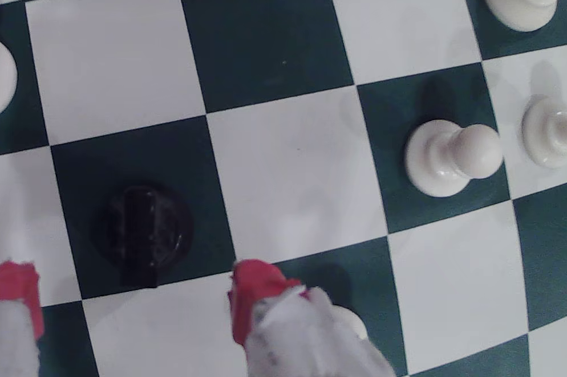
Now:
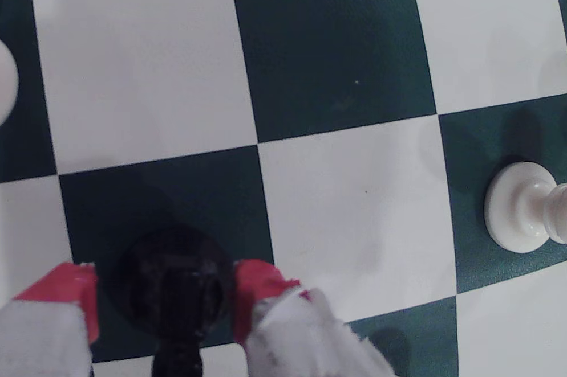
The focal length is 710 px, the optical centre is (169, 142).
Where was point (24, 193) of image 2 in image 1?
[24, 162]
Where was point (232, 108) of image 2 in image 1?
[183, 87]
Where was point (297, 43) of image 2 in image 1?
[234, 35]
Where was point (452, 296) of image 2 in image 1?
[384, 236]
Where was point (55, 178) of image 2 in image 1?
[47, 148]
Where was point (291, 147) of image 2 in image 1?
[234, 115]
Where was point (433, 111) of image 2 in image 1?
[351, 83]
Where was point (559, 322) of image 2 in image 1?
[490, 262]
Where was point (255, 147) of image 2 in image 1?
[204, 117]
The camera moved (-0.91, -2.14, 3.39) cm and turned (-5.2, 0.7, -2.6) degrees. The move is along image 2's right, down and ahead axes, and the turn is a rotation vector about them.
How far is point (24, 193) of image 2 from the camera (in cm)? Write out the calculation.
Same point in image 1: (24, 162)
Lens distortion: small
With the camera's turn undone = (24, 162) rotated by (5.2, -0.7, 2.6) degrees = (15, 91)
Parallax in y = 91 - 193 = -102 px
Pixels from centre = 91 - 142 = -51 px
Depth = (focal length * move down - pixels from centre * move ahead) / parallax = (710 * (-2.14) - (-51) * 3.39) / (-102) = (-1519.4 - (-172.89)) / (-102) = -1346.51 / (-102) = 13.2 cm
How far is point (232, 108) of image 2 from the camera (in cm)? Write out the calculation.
Same point in image 1: (183, 87)
Lens distortion: small
With the camera's turn undone = (183, 87) rotated by (5.2, -0.7, 2.6) degrees = (178, 22)
Parallax in y = 22 - 108 = -86 px
Pixels from centre = 22 - 142 = -120 px
Depth = (focal length * move down - pixels from centre * move ahead) / parallax = (710 * (-2.14) - (-120) * 3.39) / (-86) = (-1519.4 - (-406.8)) / (-86) = -1112.6 / (-86) = 12.9 cm
